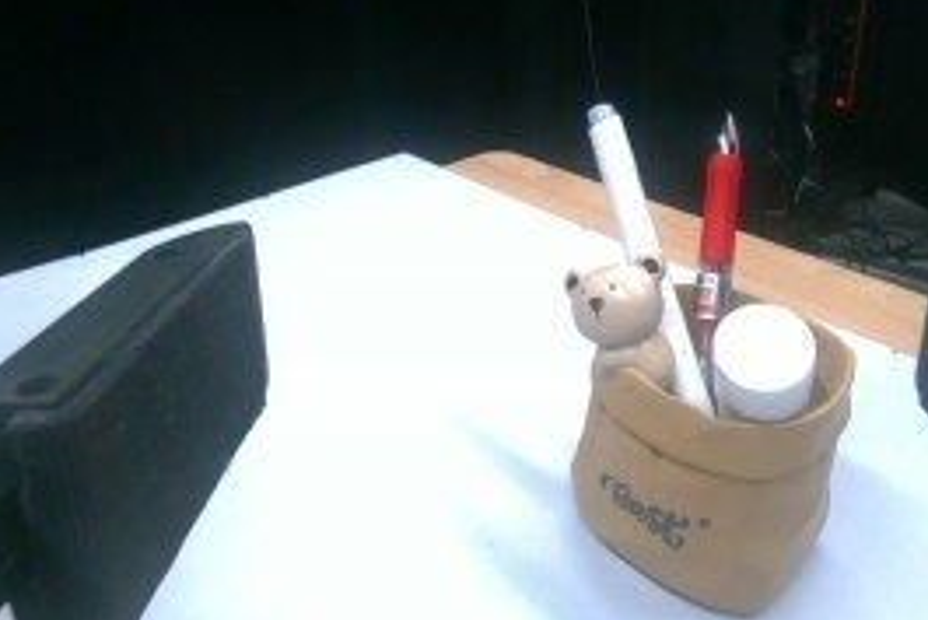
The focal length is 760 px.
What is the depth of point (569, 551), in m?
0.260
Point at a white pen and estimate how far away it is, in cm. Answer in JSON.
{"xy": [607, 131], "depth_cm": 27.4}
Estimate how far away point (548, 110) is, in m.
1.521
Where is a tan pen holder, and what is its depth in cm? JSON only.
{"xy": [702, 488], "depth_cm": 21.6}
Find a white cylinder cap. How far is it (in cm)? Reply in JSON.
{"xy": [761, 338], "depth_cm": 19.6}
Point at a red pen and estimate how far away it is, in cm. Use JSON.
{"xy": [726, 166], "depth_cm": 26.2}
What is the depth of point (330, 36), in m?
1.289
